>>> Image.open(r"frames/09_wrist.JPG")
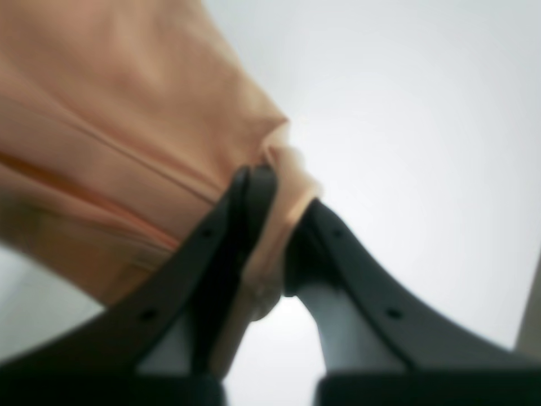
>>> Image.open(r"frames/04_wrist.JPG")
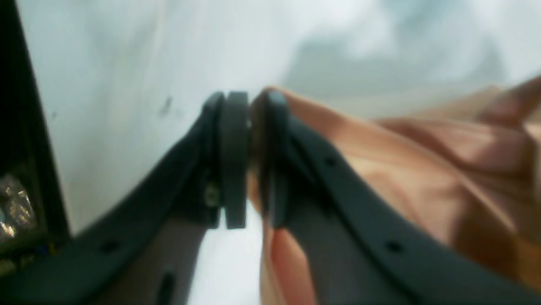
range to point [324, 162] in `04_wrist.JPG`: 8.3 cm
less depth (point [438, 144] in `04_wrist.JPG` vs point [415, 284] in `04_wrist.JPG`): point [415, 284] in `04_wrist.JPG`
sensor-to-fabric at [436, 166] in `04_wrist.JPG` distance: 17.6 cm
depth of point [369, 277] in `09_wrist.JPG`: 6.8 cm
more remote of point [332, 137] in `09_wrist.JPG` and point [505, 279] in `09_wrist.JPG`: point [505, 279] in `09_wrist.JPG`
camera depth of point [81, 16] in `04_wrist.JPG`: 24.2 cm
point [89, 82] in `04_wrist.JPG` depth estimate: 23.6 cm
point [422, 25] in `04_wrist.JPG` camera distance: 20.8 cm
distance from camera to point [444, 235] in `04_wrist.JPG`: 17.5 cm
